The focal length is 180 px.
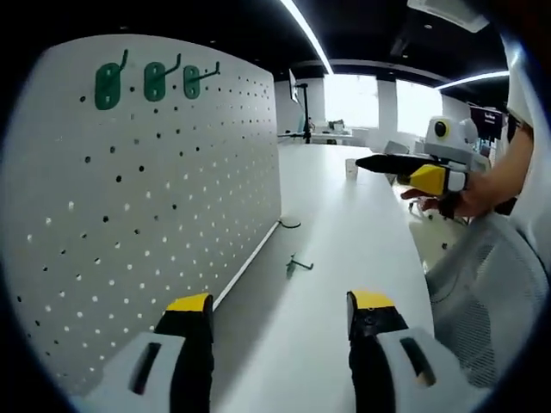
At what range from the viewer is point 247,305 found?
0.843 ft

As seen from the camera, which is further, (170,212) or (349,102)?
(349,102)

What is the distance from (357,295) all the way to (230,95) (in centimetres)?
28.0

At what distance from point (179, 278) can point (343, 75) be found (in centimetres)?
586.5

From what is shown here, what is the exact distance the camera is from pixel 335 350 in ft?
0.584

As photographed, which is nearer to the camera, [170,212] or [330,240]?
[170,212]

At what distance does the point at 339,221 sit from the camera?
1.516 feet

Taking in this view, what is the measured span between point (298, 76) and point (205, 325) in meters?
5.918

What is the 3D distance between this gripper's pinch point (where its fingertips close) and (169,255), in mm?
127

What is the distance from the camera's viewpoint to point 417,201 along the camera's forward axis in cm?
201.7

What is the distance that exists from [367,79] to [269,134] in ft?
18.559

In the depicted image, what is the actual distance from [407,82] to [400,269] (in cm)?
621.0

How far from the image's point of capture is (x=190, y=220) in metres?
0.199

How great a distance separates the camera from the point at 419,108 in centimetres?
358.6

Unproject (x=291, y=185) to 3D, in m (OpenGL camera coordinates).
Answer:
(0.052, 0.100, -0.728)

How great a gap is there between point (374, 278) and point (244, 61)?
44.4cm

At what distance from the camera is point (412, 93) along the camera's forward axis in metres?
3.470

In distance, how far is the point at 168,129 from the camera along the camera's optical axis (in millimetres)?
146

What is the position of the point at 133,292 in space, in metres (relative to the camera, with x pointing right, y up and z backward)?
(-0.143, -0.081, -0.122)

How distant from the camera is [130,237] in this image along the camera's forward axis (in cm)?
12.4

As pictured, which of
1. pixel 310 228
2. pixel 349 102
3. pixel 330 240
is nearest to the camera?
pixel 330 240

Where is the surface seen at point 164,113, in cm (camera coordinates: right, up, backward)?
(-11.3, 9.7, -13.6)

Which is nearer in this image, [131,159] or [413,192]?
[131,159]

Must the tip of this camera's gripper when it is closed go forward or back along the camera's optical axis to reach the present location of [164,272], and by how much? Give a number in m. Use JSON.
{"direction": "forward", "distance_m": 0.039}

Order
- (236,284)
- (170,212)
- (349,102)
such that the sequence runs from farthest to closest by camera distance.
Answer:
(349,102)
(236,284)
(170,212)

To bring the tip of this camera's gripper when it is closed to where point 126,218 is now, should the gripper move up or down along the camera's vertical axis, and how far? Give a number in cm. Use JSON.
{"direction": "up", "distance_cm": 4.4}

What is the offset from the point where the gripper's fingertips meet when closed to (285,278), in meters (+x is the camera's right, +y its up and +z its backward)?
(0.015, -0.070, -0.183)
